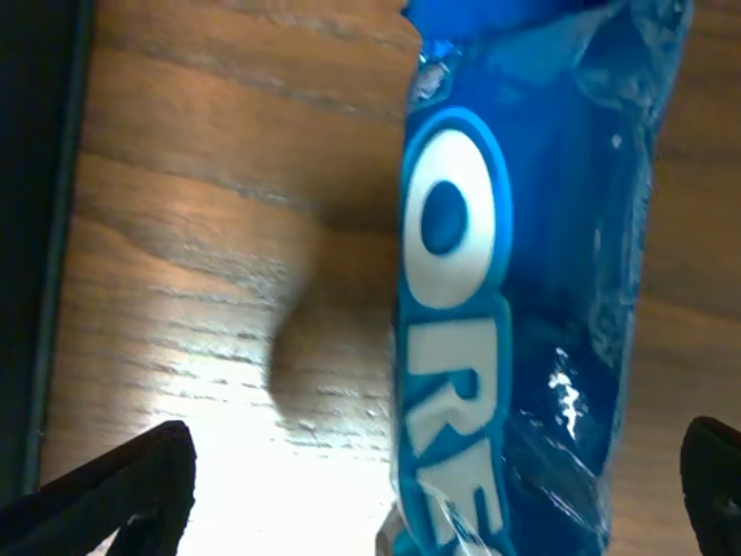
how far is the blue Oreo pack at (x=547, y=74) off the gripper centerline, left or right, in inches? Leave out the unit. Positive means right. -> 0.7
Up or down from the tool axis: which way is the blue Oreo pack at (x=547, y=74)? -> up
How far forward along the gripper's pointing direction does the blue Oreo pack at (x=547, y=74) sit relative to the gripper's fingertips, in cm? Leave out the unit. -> 0.7
